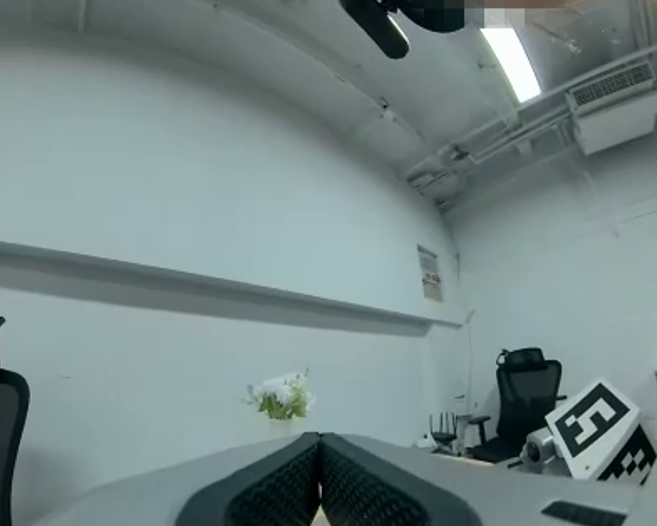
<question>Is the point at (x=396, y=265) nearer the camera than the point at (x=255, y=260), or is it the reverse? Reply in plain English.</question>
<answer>Of the point at (x=396, y=265) and the point at (x=255, y=260), the lower depth value goes to the point at (x=255, y=260).</answer>
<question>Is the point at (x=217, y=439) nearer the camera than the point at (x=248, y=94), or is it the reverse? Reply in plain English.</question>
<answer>Of the point at (x=217, y=439) and the point at (x=248, y=94), the lower depth value goes to the point at (x=217, y=439).</answer>
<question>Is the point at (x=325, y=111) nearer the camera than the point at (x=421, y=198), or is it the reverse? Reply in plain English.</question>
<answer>Of the point at (x=325, y=111) and the point at (x=421, y=198), the lower depth value goes to the point at (x=325, y=111).</answer>
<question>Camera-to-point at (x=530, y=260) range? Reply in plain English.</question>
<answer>Looking through the camera, the point at (x=530, y=260) is about 7.6 feet away.</answer>
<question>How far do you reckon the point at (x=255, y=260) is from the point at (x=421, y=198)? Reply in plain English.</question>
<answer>The point at (x=255, y=260) and the point at (x=421, y=198) are 7.8 feet apart.</answer>
